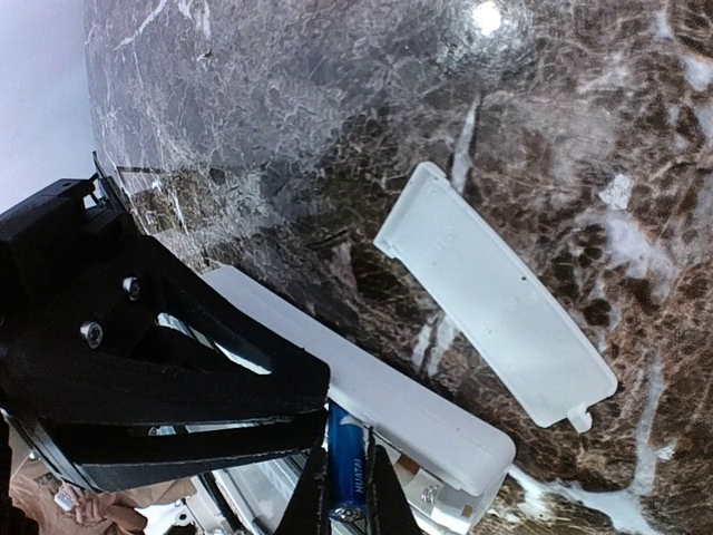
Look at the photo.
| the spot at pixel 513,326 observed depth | 75 mm |
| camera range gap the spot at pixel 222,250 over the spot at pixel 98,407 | 113 mm |
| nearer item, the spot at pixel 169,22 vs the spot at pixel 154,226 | The spot at pixel 169,22 |
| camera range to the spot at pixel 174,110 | 182 mm |
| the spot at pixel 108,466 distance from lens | 84 mm |
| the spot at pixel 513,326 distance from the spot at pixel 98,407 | 96 mm |
